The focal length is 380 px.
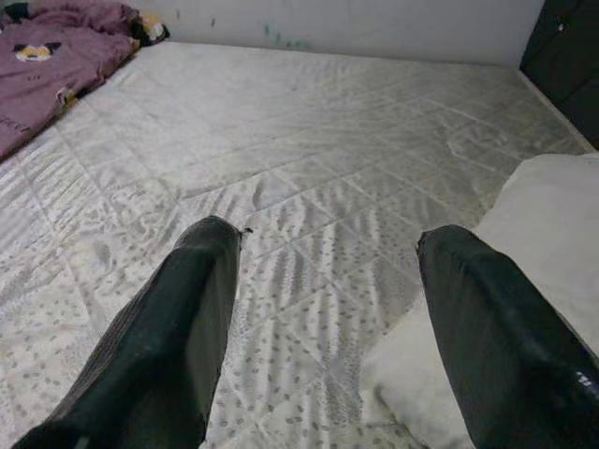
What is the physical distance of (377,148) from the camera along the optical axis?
81.3 cm

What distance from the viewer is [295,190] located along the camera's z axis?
27.21 inches

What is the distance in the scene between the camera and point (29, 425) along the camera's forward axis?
1.275 feet

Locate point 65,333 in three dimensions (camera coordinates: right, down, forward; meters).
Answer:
(-0.287, 0.138, 0.465)

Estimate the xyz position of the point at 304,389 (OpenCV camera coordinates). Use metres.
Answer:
(0.006, 0.187, 0.421)

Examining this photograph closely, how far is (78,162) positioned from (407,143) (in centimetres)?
68.0

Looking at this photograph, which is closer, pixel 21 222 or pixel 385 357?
pixel 385 357

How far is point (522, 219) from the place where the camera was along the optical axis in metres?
0.465

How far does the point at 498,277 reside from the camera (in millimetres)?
71

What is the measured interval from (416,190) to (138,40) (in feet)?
3.371

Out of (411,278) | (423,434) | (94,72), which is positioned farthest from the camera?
(94,72)

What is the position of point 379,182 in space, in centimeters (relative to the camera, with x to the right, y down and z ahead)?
(15.3, -7.3, 71.9)

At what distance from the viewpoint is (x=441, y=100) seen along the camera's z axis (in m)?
1.003

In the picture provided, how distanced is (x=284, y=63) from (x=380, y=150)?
540mm

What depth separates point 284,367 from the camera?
44.0 cm

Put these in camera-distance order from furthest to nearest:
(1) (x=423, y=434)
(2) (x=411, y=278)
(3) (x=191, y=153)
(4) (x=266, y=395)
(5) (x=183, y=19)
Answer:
(5) (x=183, y=19) → (3) (x=191, y=153) → (2) (x=411, y=278) → (4) (x=266, y=395) → (1) (x=423, y=434)

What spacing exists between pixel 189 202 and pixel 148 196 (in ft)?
0.249

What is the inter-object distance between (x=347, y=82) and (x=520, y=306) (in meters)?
1.088

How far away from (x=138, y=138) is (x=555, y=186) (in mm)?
765

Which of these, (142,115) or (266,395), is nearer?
(266,395)

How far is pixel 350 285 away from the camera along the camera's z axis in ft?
1.748

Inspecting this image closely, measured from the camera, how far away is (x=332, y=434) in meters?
0.387

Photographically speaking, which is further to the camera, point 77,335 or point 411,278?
point 411,278
